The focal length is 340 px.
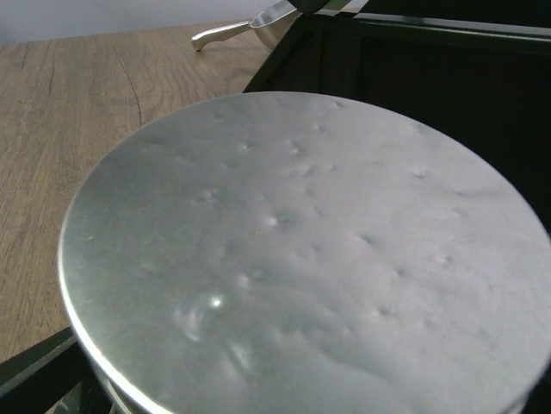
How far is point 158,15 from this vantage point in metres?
0.48

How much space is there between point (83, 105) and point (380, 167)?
10.37 inches

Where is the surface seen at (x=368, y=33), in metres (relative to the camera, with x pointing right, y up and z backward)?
(0.032, 0.058, -0.112)

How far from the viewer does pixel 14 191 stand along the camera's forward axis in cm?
17.4

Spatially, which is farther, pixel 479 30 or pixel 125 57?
pixel 125 57

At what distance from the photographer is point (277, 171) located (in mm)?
64

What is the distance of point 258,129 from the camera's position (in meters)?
0.07

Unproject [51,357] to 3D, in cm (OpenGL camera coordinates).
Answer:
(-4.3, -2.9, -6.4)

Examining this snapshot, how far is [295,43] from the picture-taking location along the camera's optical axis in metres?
0.13

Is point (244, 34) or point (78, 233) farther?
point (244, 34)

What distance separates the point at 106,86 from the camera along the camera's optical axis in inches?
11.23

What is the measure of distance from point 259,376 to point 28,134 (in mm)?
254

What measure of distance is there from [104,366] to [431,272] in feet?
0.14

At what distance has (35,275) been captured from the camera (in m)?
0.13

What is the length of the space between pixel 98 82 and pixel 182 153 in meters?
0.28

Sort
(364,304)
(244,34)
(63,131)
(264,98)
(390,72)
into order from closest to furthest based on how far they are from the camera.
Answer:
(364,304), (264,98), (390,72), (63,131), (244,34)

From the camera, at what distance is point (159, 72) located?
12.21 inches

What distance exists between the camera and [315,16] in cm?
11.8

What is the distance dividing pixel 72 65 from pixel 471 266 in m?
0.39

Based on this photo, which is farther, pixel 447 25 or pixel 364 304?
pixel 447 25

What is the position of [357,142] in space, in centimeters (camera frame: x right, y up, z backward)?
(1.8, 1.4, -7.1)

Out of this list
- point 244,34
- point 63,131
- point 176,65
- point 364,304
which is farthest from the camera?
point 244,34

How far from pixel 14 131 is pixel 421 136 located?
0.855 feet
